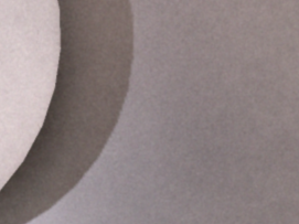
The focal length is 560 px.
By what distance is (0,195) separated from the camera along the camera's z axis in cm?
20.9

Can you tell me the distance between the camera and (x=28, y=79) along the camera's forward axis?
0.197 m

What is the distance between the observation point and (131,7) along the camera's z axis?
216 mm

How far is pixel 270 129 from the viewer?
21.1 cm
